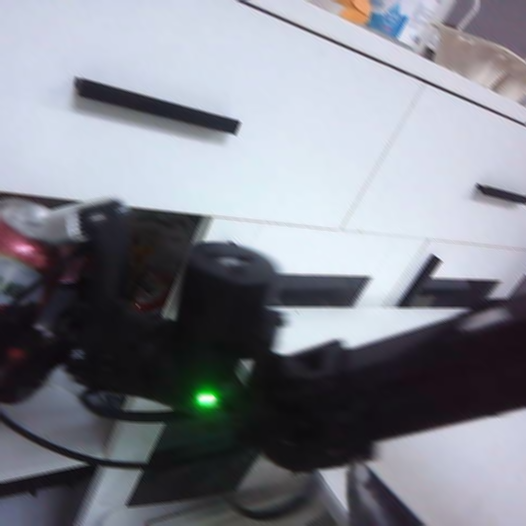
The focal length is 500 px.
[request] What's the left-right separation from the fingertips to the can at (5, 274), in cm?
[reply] 11.8 cm left.
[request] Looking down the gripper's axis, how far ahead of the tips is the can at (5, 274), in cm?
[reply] 21.3 cm ahead.
